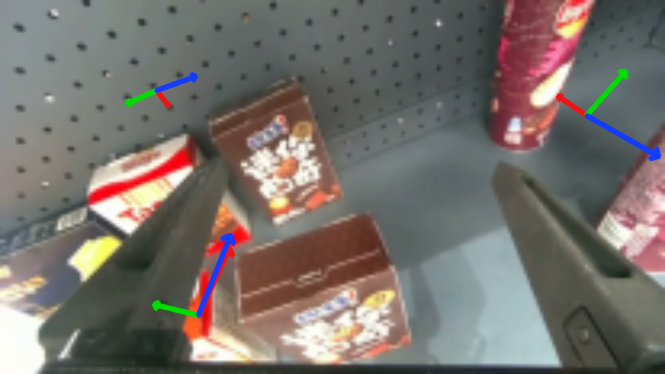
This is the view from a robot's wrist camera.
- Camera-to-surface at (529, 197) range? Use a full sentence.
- The camera is separated from the surface at (529, 197) by 0.098 m.
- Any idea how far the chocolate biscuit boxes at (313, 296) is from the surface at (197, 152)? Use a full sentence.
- The straight-line distance between the chocolate biscuit boxes at (313, 296) and the surface at (197, 152) is 0.216 m.
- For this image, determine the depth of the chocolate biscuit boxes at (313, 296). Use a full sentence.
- From where the picture was taken, the chocolate biscuit boxes at (313, 296) are about 0.186 m away.
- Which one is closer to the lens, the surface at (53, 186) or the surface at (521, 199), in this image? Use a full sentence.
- Out of the surface at (53, 186) and the surface at (521, 199), closest to the camera is the surface at (521, 199).
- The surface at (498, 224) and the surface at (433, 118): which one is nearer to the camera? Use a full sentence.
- Checking the surface at (498, 224) against the surface at (433, 118), the one with less depth is the surface at (498, 224).
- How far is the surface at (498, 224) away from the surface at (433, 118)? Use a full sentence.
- The distance of the surface at (498, 224) from the surface at (433, 118) is about 0.154 m.
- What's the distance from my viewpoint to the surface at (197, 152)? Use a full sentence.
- Along the camera's viewing axis, the surface at (197, 152) is 0.336 m out.
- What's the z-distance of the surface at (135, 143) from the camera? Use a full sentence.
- The surface at (135, 143) is at a depth of 0.333 m.
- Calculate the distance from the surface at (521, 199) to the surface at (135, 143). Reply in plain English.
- Straight-line distance, the surface at (521, 199) to the surface at (135, 143): 0.344 m.
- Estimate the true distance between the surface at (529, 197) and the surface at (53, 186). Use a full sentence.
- The real-world distance between the surface at (529, 197) and the surface at (53, 186) is approximately 0.406 m.
